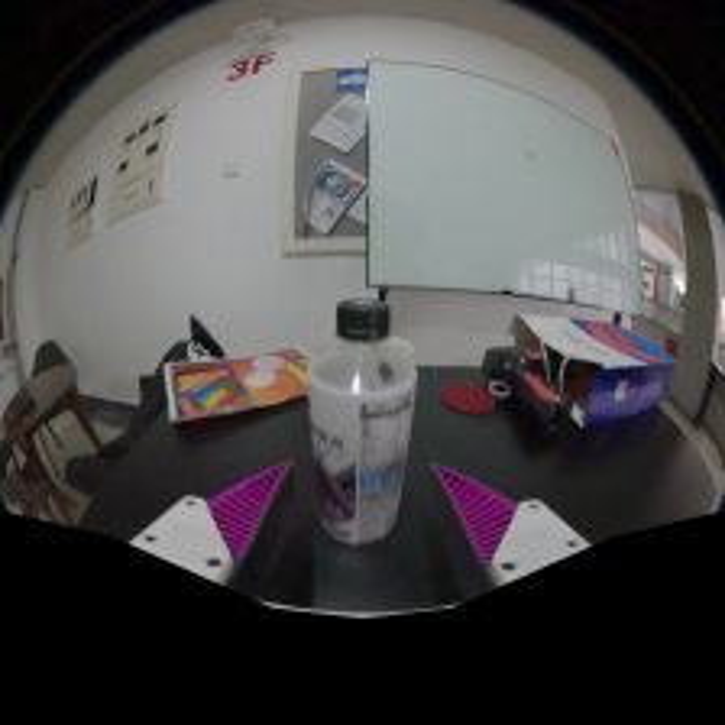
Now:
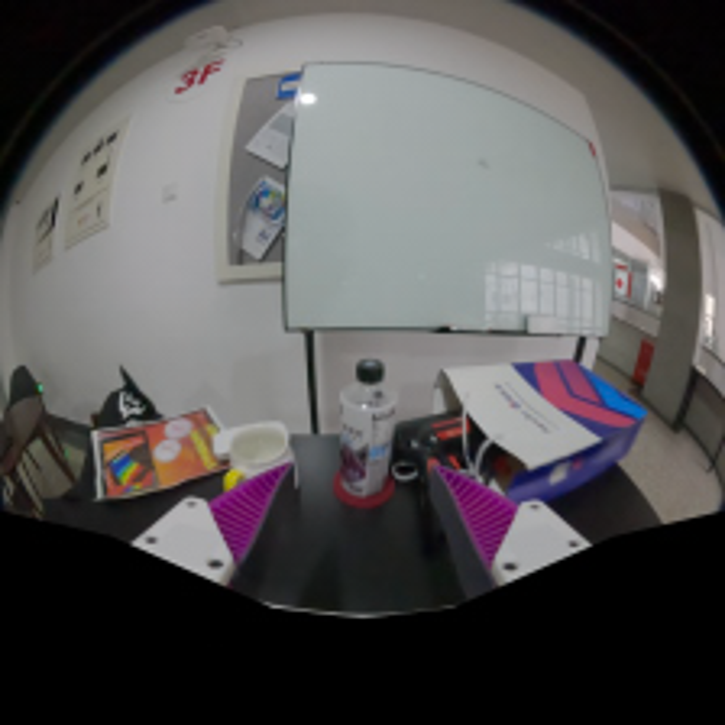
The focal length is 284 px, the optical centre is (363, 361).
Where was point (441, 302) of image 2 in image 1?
[504, 270]
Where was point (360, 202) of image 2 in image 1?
[433, 179]
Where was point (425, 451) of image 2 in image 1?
[517, 369]
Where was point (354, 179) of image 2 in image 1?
[426, 160]
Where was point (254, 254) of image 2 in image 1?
[320, 228]
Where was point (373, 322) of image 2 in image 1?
[447, 283]
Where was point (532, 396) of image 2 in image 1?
[588, 339]
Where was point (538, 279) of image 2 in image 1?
[581, 257]
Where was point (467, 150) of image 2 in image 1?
[516, 143]
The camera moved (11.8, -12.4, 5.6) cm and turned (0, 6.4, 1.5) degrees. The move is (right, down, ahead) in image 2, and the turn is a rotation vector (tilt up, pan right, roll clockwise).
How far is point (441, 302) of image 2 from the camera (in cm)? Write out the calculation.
Match in image 1: (504, 270)
Lens distortion: too large to triangulate
Depth ≈ 71.3 cm
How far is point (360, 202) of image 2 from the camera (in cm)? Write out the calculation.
Match in image 1: (433, 179)
Lens distortion: too large to triangulate
Depth ≈ 62.6 cm
